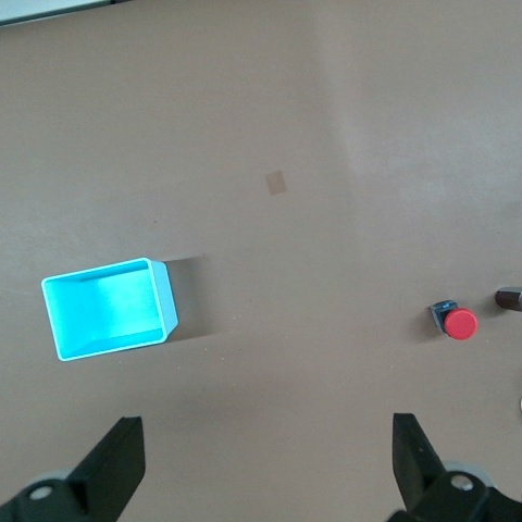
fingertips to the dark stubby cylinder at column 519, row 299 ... 44.9 centimetres
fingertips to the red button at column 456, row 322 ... 39.0 centimetres
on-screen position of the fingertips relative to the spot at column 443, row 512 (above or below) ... above
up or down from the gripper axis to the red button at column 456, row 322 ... down
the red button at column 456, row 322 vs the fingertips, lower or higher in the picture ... higher
